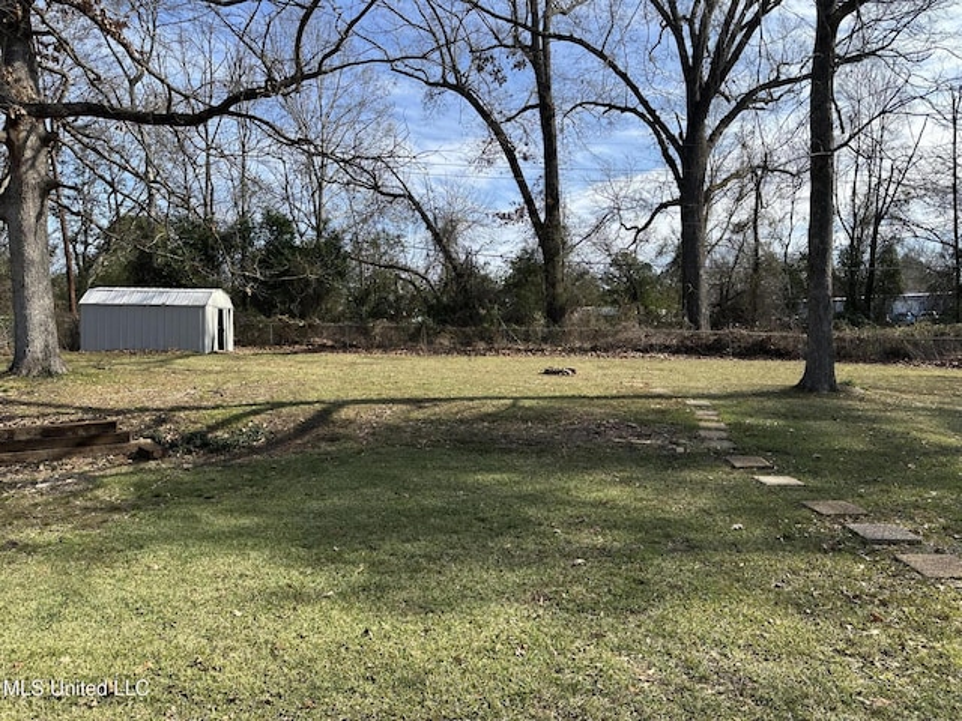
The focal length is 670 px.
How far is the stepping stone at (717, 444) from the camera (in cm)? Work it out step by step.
Edge pixels: (704, 444), (735, 445)
Actual span ≈ 32.6 cm
Span in pixels = √((735 - 704)² + (445 - 444)²) = 31 px
Depth = focal length × actual span / span in pixels = 670 × 32.6 / 31 = 704.6 cm
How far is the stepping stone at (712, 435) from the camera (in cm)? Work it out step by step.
Edge pixels: (698, 432), (727, 435)
Actual span ≈ 34.4 cm
Span in pixels = √((727 - 698)² + (435 - 432)²) = 29 px
Depth = focal length × actual span / span in pixels = 670 × 34.4 / 29 = 794.8 cm
